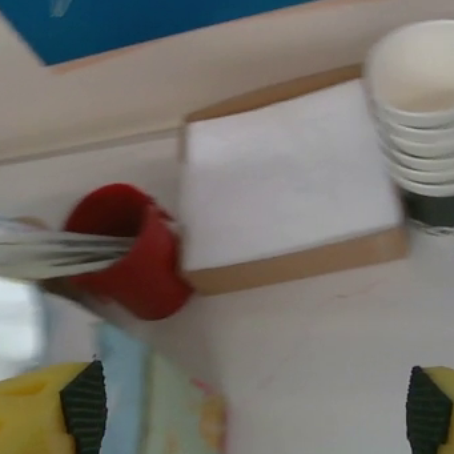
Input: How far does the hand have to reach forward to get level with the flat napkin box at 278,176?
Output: Around 41.2 cm to go.
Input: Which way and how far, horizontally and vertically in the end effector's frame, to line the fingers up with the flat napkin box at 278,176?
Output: It's 2.4 cm to the right and 14.0 cm down in the gripper's frame.
